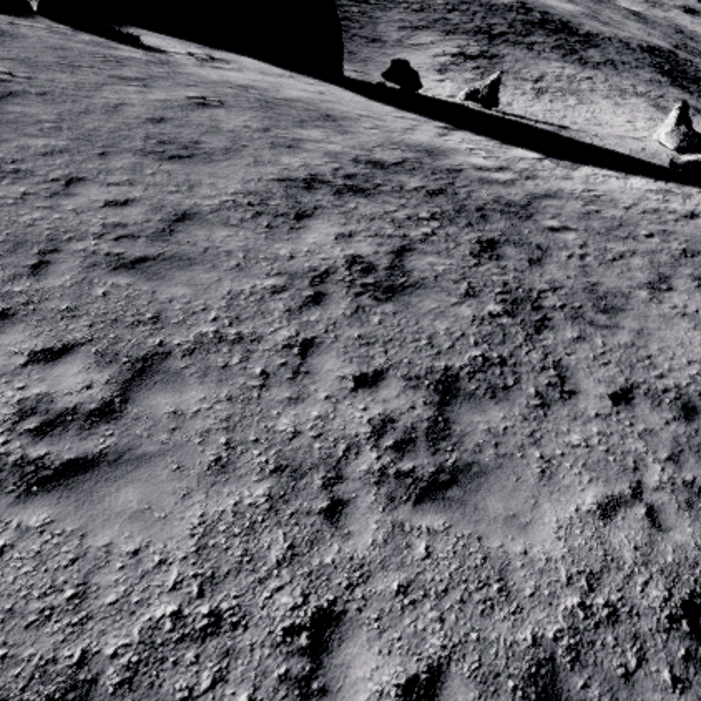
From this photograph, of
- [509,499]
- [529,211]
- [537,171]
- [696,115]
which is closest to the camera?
[509,499]

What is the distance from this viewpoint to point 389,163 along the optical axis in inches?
564

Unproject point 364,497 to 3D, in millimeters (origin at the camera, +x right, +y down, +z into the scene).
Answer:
(166, 1706, 5957)

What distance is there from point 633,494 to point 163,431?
6014mm

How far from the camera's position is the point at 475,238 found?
11.8m

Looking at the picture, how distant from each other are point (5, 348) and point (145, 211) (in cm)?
400

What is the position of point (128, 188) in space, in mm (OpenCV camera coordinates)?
(-4114, -2948, 10456)

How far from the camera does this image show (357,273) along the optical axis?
31.8 feet

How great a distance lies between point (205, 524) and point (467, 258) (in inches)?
305

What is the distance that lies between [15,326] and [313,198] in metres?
6.50

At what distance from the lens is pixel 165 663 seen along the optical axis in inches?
168

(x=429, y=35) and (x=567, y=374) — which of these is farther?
(x=429, y=35)

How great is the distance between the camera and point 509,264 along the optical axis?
11111 millimetres

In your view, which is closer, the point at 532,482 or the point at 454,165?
the point at 532,482

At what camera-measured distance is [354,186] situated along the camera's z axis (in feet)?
41.6

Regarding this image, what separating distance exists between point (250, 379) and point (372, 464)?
204cm

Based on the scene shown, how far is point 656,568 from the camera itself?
230 inches

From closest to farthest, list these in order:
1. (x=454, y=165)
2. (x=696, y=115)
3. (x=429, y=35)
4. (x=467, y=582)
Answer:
(x=467, y=582)
(x=454, y=165)
(x=696, y=115)
(x=429, y=35)

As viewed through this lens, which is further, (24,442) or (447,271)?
(447,271)

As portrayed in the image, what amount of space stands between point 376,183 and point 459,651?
35.4ft

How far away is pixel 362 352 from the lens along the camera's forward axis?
801 cm

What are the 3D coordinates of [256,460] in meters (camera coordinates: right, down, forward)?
(-1.09, 1.31, 6.12)

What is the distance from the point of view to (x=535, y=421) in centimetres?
751
